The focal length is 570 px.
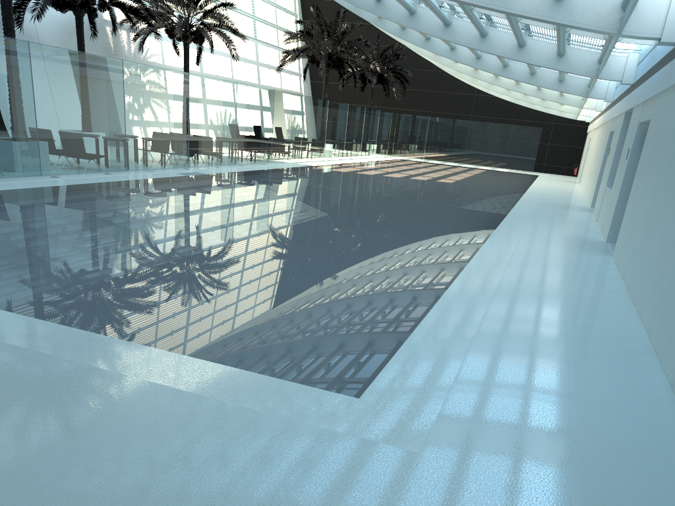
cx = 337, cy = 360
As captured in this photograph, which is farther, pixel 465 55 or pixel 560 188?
pixel 560 188

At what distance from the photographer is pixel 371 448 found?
332cm

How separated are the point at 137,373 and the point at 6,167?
1038 centimetres

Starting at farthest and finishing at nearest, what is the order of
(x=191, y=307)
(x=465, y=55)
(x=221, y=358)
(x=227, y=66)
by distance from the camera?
(x=227, y=66) > (x=465, y=55) > (x=191, y=307) > (x=221, y=358)

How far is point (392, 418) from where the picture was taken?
3748 mm

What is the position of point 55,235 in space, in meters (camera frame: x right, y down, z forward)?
(-3.80, -1.67, 7.73)

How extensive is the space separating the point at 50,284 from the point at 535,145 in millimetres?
35707

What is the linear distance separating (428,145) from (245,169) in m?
21.9

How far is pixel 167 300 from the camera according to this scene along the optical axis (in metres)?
5.61

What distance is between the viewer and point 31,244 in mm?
7146

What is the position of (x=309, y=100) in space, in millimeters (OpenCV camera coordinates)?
(-1207, -11179, 24754)

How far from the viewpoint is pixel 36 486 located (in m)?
2.71

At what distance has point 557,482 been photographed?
3.18 metres

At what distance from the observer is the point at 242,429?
338cm

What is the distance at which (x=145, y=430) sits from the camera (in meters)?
3.27

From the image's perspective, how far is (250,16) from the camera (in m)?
32.5

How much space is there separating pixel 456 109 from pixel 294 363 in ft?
124

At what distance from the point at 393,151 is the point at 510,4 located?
3123 centimetres

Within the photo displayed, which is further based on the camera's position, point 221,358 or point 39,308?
point 39,308

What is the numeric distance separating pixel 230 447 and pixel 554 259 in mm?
7705

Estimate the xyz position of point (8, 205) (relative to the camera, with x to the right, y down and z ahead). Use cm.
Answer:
(-536, -251, 937)

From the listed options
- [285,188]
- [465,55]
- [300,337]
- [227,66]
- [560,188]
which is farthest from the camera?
[227,66]
